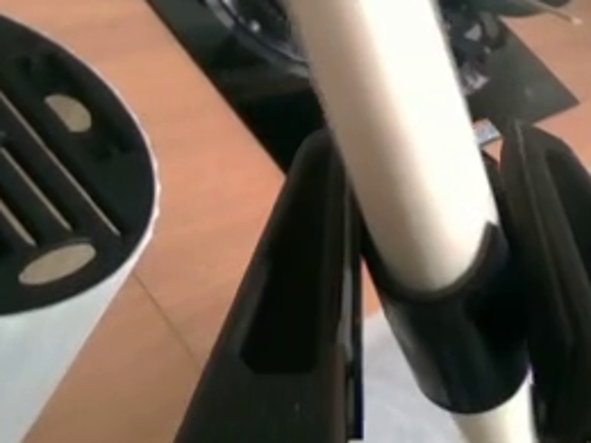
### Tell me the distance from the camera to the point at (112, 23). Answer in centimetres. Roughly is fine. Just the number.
67

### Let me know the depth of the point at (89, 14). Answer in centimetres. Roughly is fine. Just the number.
66

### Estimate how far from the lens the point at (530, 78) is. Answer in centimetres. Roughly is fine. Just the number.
113

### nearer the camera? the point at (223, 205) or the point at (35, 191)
point at (35, 191)

